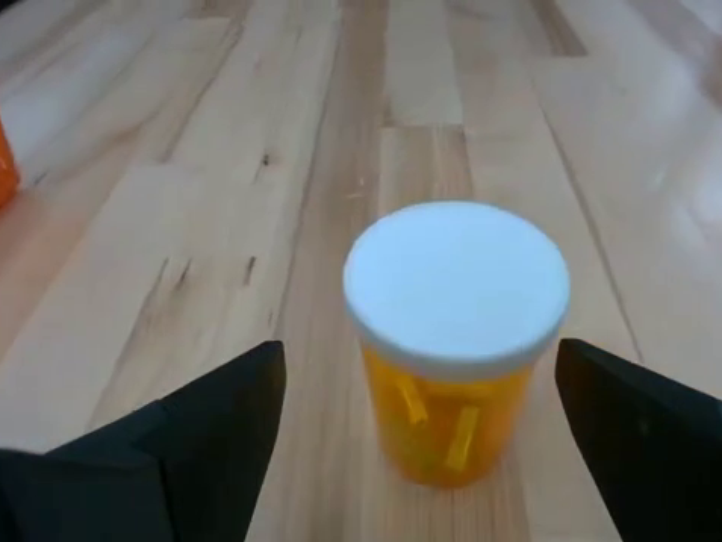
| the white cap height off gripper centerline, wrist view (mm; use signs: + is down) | -25 |
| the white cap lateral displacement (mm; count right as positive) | +4 |
